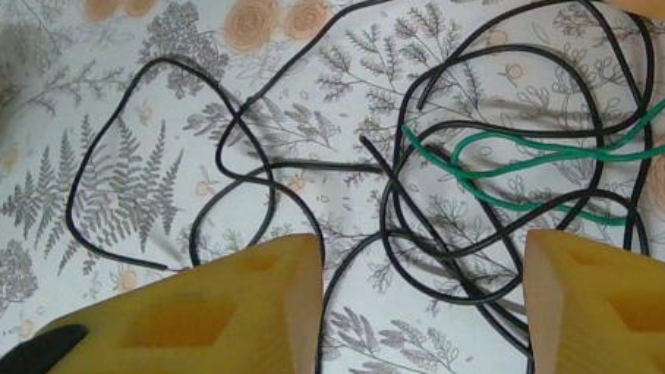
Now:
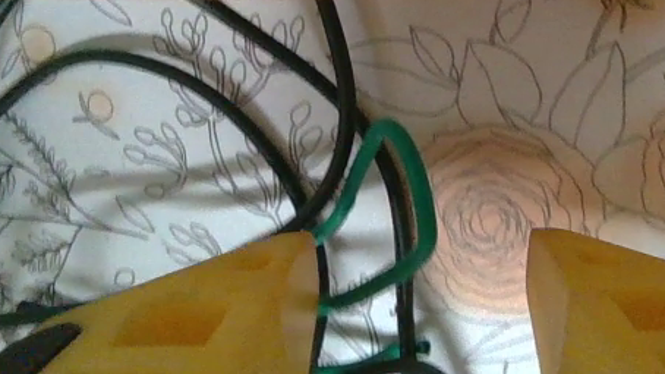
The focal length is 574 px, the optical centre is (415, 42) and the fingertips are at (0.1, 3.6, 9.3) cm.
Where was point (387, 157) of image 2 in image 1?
[649, 128]
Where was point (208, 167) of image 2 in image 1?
[556, 112]
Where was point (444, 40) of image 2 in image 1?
out of view
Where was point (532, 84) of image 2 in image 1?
out of view
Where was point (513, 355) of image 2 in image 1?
out of view
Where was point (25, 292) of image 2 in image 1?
[426, 143]
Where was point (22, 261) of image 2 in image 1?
[433, 128]
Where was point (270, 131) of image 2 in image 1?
[596, 105]
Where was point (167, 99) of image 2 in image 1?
[551, 77]
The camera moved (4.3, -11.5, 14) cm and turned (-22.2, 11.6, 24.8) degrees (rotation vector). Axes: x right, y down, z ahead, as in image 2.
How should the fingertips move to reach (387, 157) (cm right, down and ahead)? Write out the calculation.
Match in image 1: (649, 128)
Lens distortion: small
Without the rotation = (649, 128) rotated by (22.2, -11.6, -24.8) degrees = (498, -172)
Disparity in y = -172 - 157 = -329 px
Pixels from centre = -172 - 42 = -214 px
Depth = (focal length * move down - pixels from centre * move ahead) / disparity = (574 * (-11.5) - (-214) * 14) / (-329) = (-6601 - (-2996)) / (-329) = -3605 / (-329) = 11.0 cm
Right of the camera = (x - centre x) * depth / focal length = (387 - 415) * 11.0 / 574 = -0.5 cm
Down from the camera = (y - centre y) * depth / focal length = (157 - 42) * 11.0 / 574 = 2.2 cm
Offset = (right, down, depth) - fingertips = (-0.5, 2.2, 11.0) - (0.1, 3.6, 9.3) = (-0.6, -1.4, 1.7) cm
If I closed now, would that point be between the fingertips? no
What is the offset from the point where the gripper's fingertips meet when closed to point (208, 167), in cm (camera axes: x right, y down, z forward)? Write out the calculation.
Match in image 1: (556, 112)
Lens distortion: small
Without the rotation = (556, 112) rotated by (22.2, -11.6, -24.8) degrees = (410, -149)
Disparity in y = -149 - 167 = -316 px
Pixels from centre = -149 - 42 = -191 px
Depth = (focal length * move down - pixels from centre * move ahead) / disparity = (574 * (-11.5) - (-191) * 14) / (-316) = (-6601 - (-2674)) / (-316) = -3927 / (-316) = 12.4 cm
Right of the camera = (x - centre x) * depth / focal length = (208 - 415) * 12.4 / 574 = -4.5 cm
Down from the camera = (y - centre y) * depth / focal length = (167 - 42) * 12.4 / 574 = 2.7 cm
Offset = (right, down, depth) - fingertips = (-4.5, 2.7, 12.4) - (0.1, 3.6, 9.3) = (-4.6, -0.9, 3.1) cm
If I closed now, would that point be between the fingertips? no
